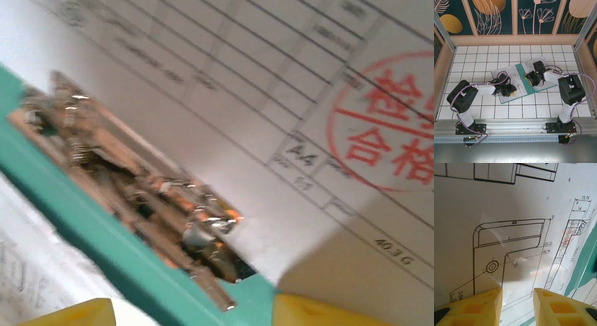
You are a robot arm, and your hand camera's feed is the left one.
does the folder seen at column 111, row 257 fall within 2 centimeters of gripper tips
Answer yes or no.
No
